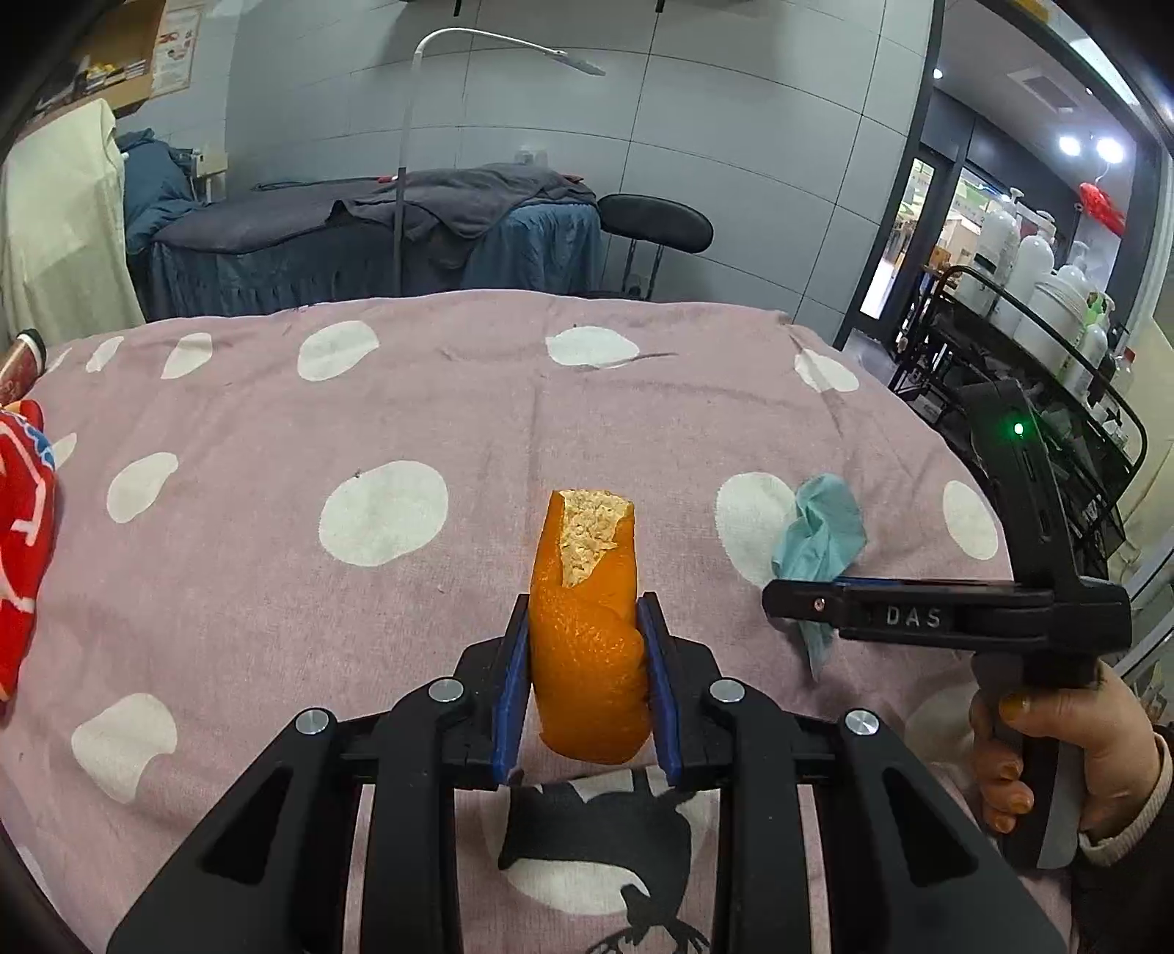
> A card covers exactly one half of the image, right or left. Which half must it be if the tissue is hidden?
right
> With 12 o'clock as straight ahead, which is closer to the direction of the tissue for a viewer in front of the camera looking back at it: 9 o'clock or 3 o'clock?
9 o'clock
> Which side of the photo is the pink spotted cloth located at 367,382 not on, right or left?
right
